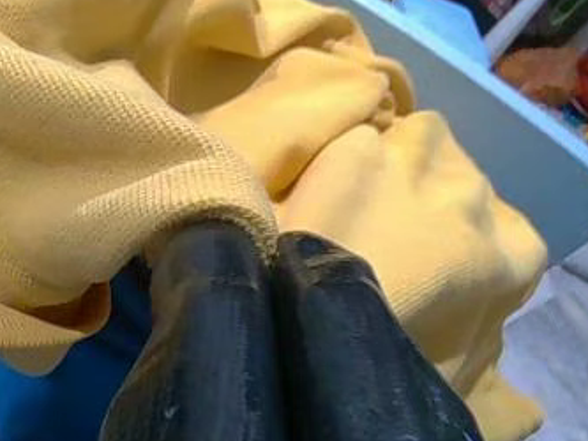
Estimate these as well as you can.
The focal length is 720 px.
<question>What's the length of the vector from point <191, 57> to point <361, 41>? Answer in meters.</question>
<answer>Roughly 0.104 meters in a straight line.</answer>
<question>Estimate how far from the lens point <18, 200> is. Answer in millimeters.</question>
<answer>Around 111 millimeters.</answer>
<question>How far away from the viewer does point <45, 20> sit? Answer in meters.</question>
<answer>I'd say 0.149 meters.</answer>
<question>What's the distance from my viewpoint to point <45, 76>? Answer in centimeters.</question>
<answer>It's roughly 10.5 centimeters from the lens.</answer>
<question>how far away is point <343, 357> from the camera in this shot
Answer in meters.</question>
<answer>That's 0.066 meters.</answer>
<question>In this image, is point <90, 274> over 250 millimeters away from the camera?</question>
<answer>No</answer>
